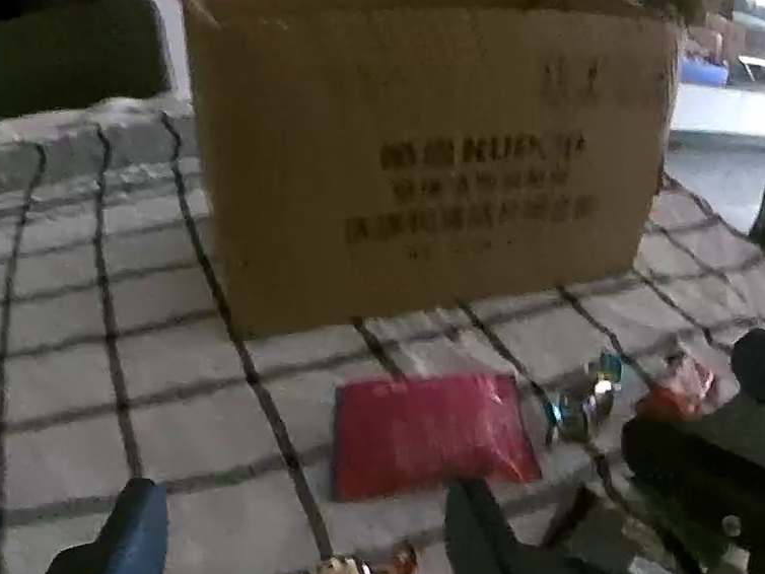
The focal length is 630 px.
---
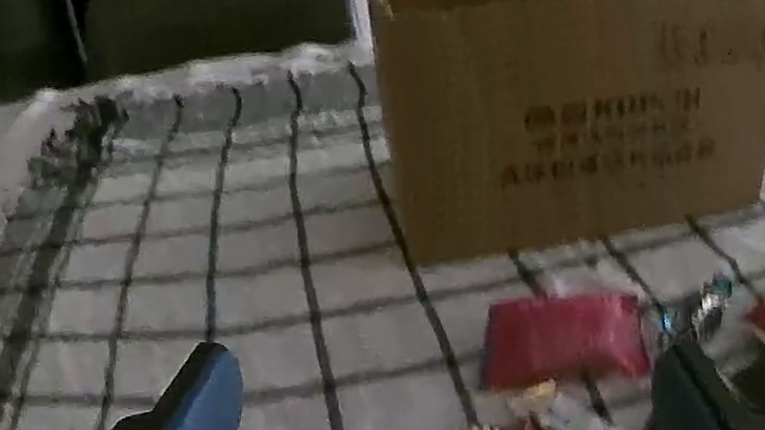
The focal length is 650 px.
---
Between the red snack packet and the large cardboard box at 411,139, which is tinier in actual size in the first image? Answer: The red snack packet
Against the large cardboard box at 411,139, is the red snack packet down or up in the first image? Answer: Down
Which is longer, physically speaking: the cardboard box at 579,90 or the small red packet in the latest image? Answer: The cardboard box
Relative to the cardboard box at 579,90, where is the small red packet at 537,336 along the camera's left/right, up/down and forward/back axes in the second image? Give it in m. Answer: Left: 0.025 m, down: 0.119 m, back: 0.031 m
